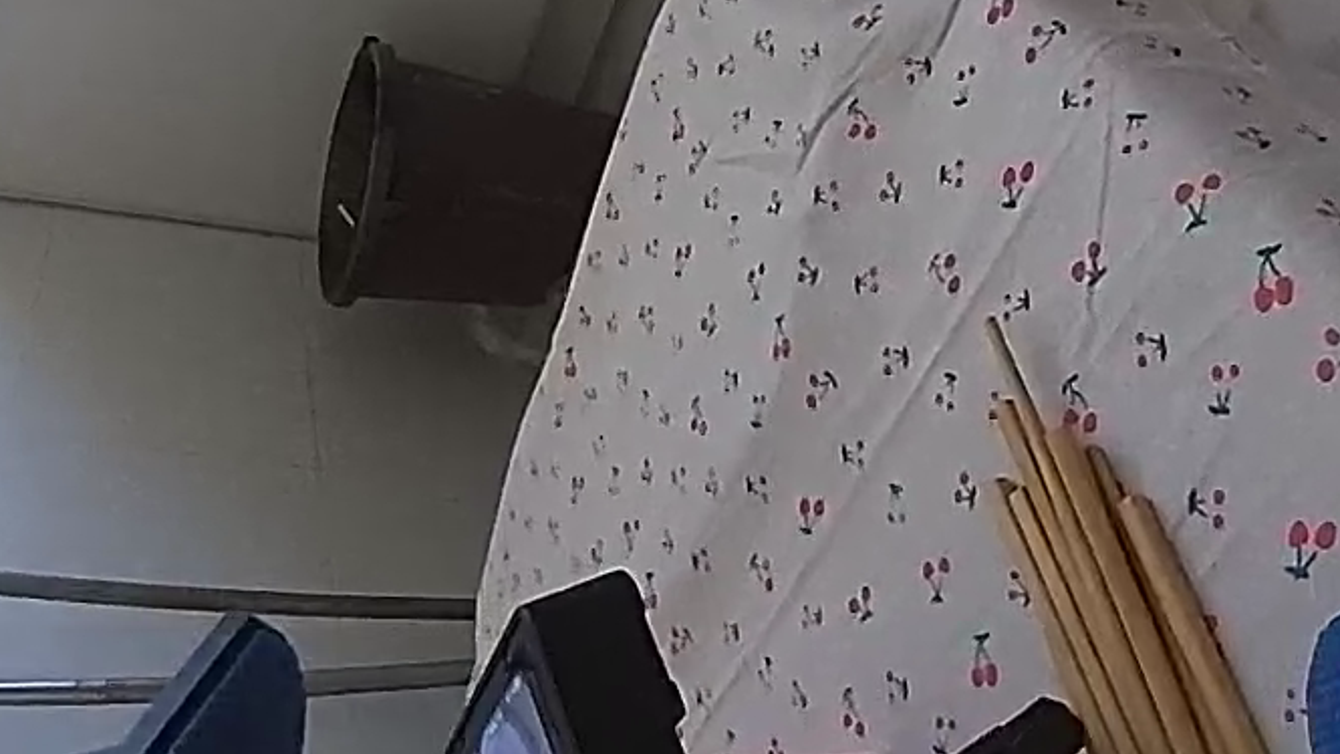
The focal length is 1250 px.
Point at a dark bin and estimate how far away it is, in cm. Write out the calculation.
Position in the image: (464, 190)
Edges: (420, 299), (488, 86)
Apparent span = sqrt((488 - 420)^2 + (299 - 86)^2) = 224 px
Physical span: about 21.0 cm
Distance = focal length * physical span / apparent span = 1250 * 21.0 / 224 = 117.2 cm
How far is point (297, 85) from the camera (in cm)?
124.3
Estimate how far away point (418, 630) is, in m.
1.00
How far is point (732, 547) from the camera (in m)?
0.49
